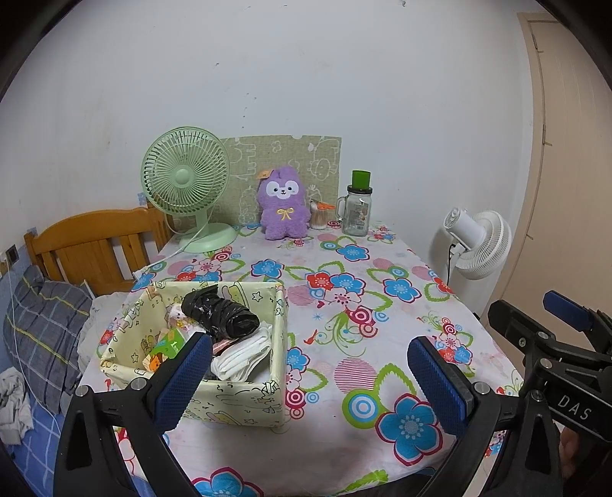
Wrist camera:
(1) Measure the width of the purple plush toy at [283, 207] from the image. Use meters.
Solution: 0.123 meters
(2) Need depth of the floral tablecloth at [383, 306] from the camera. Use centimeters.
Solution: 40.7 centimeters
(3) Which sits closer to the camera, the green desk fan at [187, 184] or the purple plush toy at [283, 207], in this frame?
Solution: the green desk fan
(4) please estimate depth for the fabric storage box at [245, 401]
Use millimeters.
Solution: 178 millimeters
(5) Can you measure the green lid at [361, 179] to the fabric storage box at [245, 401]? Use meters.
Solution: 0.588 meters
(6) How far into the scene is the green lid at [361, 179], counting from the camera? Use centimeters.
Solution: 60.0 centimeters
